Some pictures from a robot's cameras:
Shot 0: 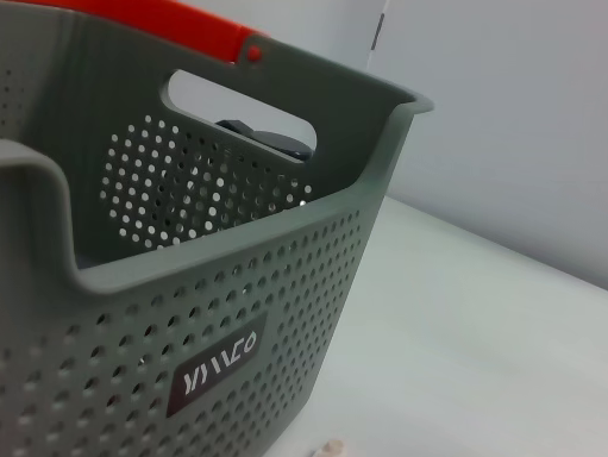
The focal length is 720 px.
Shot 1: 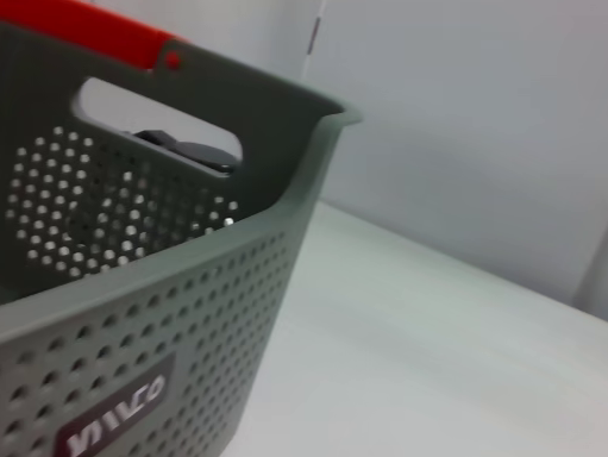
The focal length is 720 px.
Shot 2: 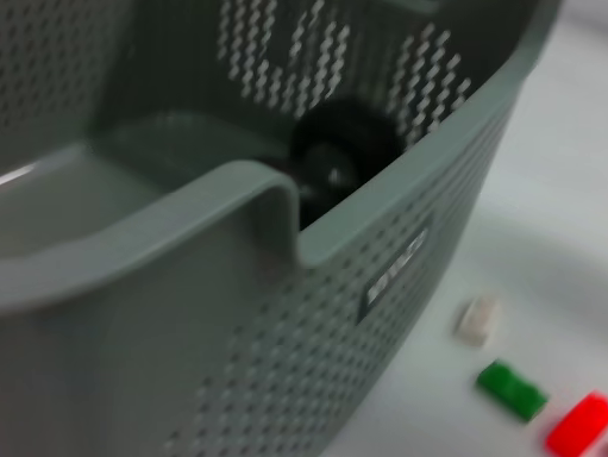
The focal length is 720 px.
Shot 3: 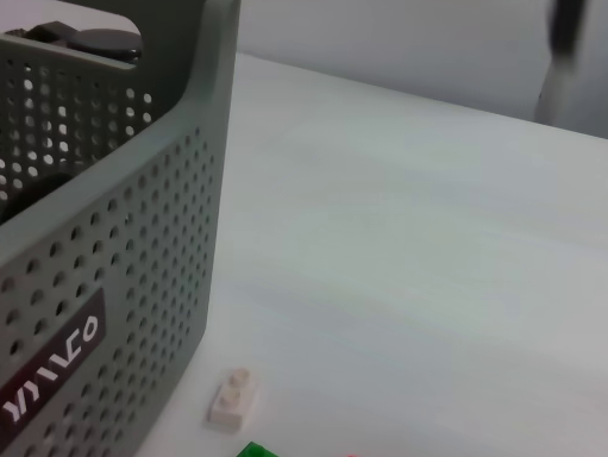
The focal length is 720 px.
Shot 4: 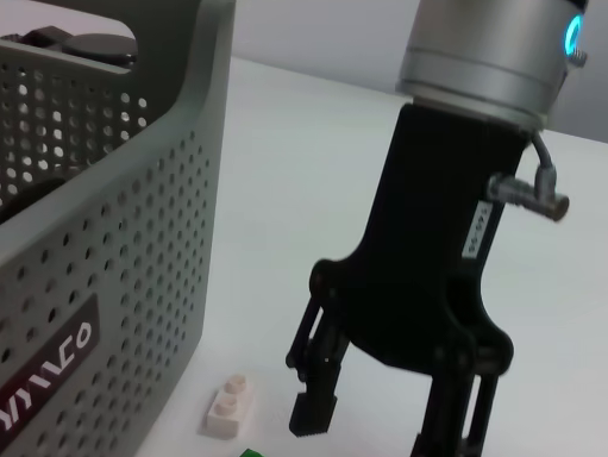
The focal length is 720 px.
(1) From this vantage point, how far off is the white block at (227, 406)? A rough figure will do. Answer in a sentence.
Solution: The estimated depth of the white block at (227, 406) from the camera is 34 centimeters.
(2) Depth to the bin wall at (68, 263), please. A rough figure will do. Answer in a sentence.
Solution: From the look of it, the bin wall at (68, 263) is 21 centimeters from the camera.
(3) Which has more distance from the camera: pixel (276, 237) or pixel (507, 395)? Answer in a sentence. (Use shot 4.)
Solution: Of pixel (507, 395) and pixel (276, 237), the one with the larger depth is pixel (276, 237).
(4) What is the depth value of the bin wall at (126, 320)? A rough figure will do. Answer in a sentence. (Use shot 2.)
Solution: The z-distance from the camera to the bin wall at (126, 320) is 13 centimeters.
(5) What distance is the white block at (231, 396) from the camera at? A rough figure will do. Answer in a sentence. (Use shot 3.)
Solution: From the look of it, the white block at (231, 396) is 35 centimeters from the camera.
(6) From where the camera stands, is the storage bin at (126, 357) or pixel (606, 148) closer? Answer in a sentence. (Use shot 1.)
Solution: Out of the storage bin at (126, 357) and pixel (606, 148), closest to the camera is the storage bin at (126, 357).
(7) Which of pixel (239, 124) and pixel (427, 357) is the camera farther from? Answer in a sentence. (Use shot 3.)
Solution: Comparing pixel (239, 124) with pixel (427, 357), the object at greater depth is pixel (239, 124).
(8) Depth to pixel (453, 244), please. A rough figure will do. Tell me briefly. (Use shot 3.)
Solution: Pixel (453, 244) lies at roughly 52 centimeters from the camera.
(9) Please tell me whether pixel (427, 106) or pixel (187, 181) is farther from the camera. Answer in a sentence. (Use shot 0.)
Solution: Of the pair pixel (427, 106) and pixel (187, 181), the one farther out is pixel (187, 181).
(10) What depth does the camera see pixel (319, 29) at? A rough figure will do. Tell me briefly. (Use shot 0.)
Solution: The depth of pixel (319, 29) is 77 centimeters.
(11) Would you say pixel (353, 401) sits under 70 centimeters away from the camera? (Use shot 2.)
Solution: yes
